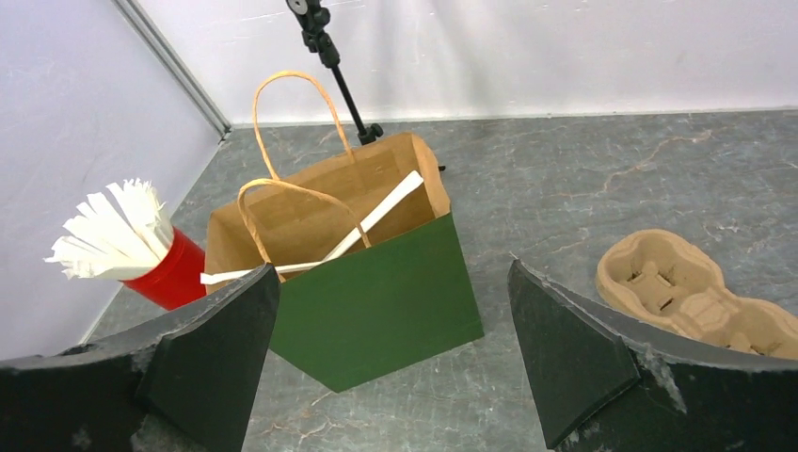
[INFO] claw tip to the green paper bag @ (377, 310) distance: 0.26 m
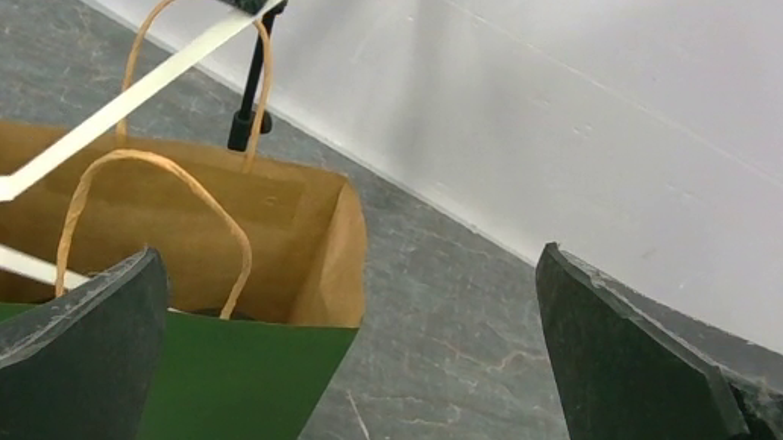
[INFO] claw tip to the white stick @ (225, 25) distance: 0.17 m
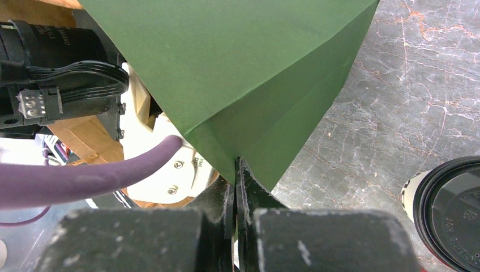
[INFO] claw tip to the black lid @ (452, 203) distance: 0.16 m
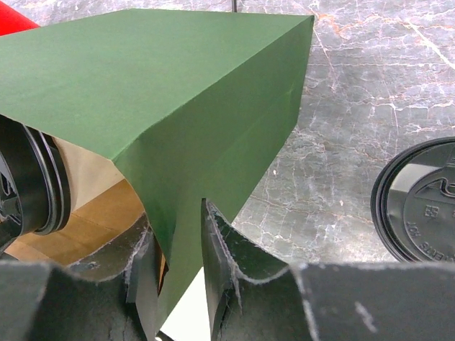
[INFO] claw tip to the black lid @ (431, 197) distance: 0.15 m
